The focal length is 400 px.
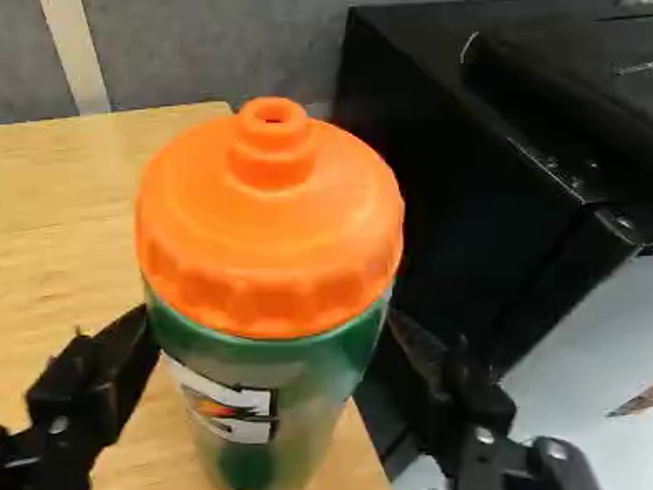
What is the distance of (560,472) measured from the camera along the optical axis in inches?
4.50

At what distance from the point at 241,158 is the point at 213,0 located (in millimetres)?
441

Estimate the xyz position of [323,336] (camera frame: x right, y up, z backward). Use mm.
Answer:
(-1, -19, -85)

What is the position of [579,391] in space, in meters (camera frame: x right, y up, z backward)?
(0.293, -0.173, -0.516)

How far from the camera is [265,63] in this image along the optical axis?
0.500 m

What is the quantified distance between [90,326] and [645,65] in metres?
0.439

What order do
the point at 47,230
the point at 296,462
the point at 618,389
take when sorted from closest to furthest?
the point at 296,462
the point at 47,230
the point at 618,389

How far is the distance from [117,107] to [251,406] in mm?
483

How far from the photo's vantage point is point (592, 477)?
118 millimetres

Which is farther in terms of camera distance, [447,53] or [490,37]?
[447,53]

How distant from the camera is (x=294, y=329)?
0.263ft

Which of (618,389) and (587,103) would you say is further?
(618,389)

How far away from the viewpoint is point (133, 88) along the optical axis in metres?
0.454

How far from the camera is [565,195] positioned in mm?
272

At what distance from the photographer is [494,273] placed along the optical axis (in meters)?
0.343

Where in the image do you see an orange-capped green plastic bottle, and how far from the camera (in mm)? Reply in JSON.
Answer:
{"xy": [268, 323], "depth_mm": 78}

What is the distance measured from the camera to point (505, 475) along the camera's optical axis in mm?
117

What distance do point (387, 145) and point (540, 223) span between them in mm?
209
